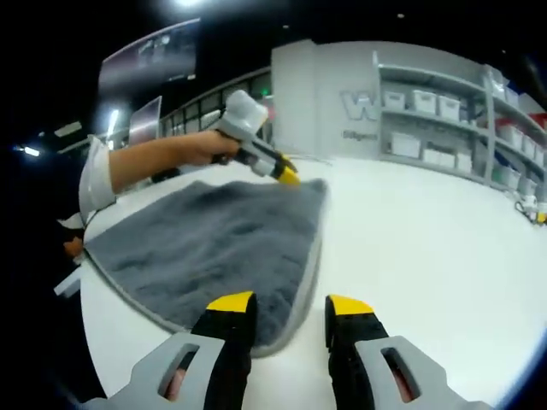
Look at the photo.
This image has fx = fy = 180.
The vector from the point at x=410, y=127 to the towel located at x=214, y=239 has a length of 277.6 cm.
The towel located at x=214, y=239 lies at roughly 19.4 cm from the camera.
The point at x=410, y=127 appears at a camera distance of 188.0 cm.
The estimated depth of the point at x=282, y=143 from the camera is 278.3 cm.
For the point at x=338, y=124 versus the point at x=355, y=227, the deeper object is the point at x=338, y=124.
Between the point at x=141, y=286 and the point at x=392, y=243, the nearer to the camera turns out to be the point at x=141, y=286.
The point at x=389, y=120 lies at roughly 200.8 cm from the camera.
